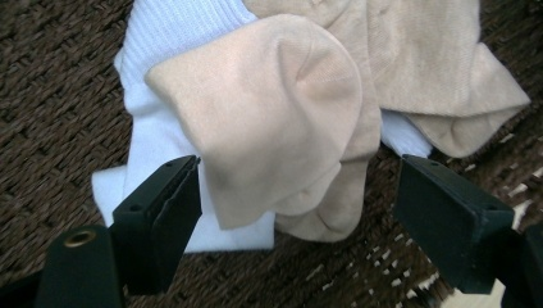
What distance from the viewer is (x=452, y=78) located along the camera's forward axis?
142 millimetres

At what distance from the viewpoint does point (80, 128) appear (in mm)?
147

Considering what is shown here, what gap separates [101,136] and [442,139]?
19.3 centimetres

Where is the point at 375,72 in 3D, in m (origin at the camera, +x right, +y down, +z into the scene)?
(0.057, -0.044, 0.151)

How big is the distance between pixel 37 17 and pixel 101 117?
5.7 centimetres

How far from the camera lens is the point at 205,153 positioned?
115 mm

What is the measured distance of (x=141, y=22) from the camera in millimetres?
126

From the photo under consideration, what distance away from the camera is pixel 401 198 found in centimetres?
9.4

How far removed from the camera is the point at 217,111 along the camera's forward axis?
115 millimetres

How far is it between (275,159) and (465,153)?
0.121 meters

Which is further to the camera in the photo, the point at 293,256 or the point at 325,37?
the point at 293,256

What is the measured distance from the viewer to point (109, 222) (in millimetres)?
141

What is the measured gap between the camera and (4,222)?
0.144 m

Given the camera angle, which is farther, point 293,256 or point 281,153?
point 293,256

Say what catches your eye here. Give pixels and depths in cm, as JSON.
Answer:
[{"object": "beige sock", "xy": [282, 128], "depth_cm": 11.9}]

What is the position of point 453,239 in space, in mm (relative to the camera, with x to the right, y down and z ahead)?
(46, 22, 70)

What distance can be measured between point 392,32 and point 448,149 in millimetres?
76

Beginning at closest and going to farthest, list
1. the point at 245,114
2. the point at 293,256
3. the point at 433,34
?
the point at 245,114 < the point at 433,34 < the point at 293,256
